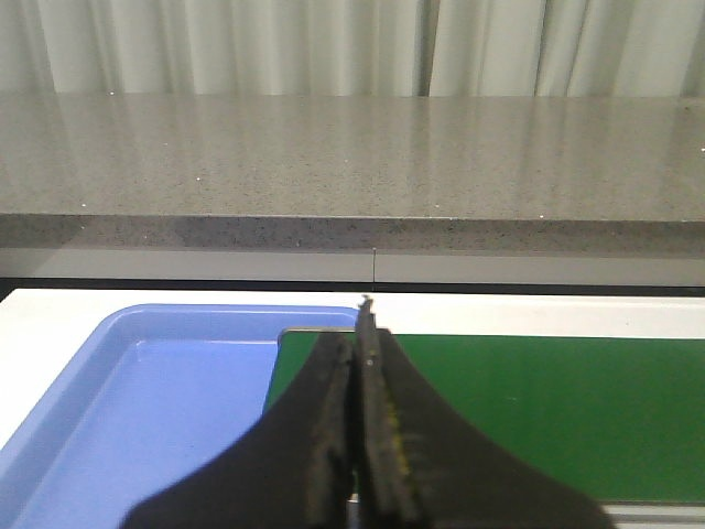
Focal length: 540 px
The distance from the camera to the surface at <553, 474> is 31.6 centimeters.
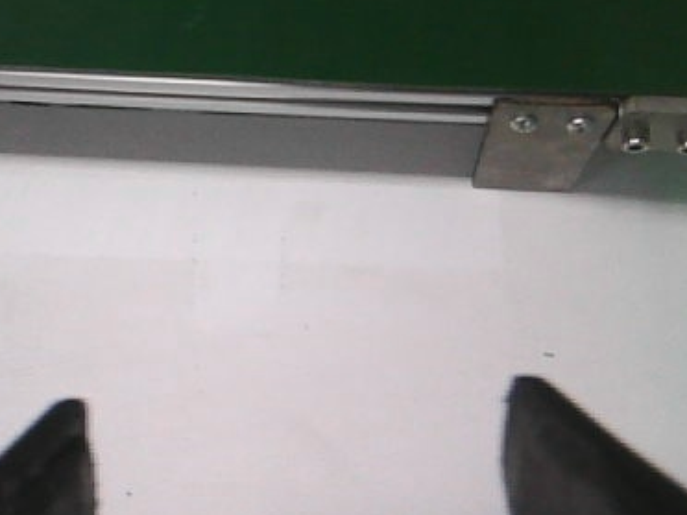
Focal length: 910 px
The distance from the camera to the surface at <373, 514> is 29.6 centimeters.
